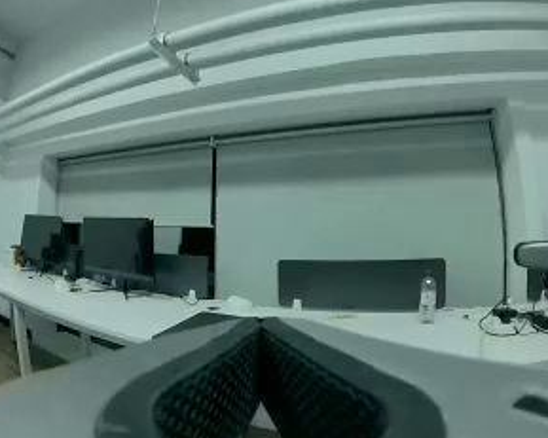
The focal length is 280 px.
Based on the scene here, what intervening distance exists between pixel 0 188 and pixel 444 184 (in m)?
4.08

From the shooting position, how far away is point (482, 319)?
3.392 feet

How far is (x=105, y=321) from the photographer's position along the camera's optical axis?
1148mm

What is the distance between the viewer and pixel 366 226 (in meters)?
1.64

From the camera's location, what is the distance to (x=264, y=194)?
1.81m

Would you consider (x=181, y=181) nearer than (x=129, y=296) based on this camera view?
No

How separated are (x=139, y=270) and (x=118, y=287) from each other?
37.6 centimetres

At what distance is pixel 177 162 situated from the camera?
2.02m

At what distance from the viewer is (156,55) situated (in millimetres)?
1253

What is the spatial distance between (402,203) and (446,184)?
10.91 inches

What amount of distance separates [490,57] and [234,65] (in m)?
1.47

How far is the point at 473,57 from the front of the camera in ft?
3.98

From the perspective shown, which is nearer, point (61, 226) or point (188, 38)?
point (188, 38)

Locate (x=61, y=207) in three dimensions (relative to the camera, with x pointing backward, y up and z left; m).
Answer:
(-2.406, 0.061, 2.079)

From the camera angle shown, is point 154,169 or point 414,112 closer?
point 414,112

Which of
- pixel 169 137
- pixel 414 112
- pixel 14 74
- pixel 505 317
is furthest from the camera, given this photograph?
pixel 14 74

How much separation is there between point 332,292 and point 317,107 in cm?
99.5

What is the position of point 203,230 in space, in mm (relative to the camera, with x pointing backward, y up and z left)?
(-1934, -83, 479)

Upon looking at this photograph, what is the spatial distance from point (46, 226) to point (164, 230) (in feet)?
3.31

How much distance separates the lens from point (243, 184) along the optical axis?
6.093 ft

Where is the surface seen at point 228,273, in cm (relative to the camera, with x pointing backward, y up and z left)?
(-187.0, -36.5, 29.5)

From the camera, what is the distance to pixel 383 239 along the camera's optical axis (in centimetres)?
160.8

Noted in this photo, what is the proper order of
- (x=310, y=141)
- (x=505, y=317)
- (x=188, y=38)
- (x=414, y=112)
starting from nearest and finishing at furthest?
(x=505, y=317), (x=188, y=38), (x=414, y=112), (x=310, y=141)
